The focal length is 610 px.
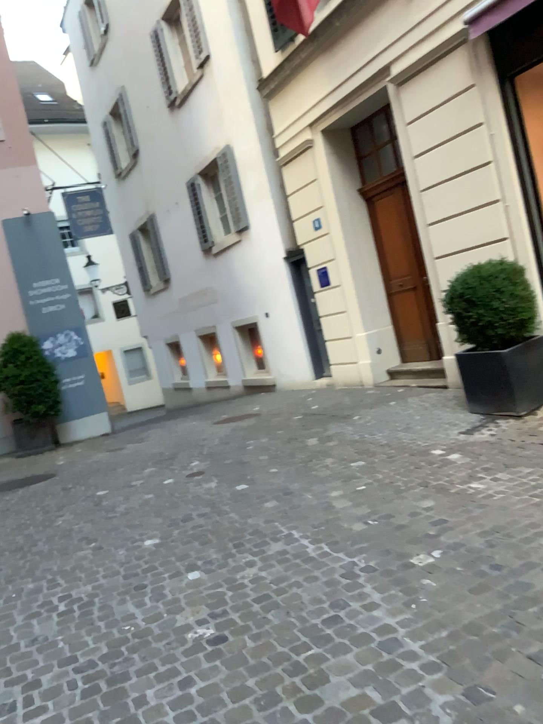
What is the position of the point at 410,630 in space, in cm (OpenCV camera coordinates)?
(55, 108, 236)

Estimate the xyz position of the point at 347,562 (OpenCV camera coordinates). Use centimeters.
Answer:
(39, 105, 306)

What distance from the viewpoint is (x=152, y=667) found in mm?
2420

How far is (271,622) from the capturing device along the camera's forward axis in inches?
102

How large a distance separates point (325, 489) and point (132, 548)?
4.61ft

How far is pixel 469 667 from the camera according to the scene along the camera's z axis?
2090 millimetres

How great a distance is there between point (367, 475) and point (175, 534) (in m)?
1.50

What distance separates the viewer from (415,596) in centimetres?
262

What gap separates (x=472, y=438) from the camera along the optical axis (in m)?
4.97

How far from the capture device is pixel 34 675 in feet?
8.18

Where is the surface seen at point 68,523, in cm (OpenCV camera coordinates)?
(-156, 130, 466)

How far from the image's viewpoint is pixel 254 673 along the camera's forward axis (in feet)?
7.39

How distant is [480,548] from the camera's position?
299 centimetres

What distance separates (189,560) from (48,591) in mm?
789

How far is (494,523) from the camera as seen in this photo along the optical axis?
3273 millimetres
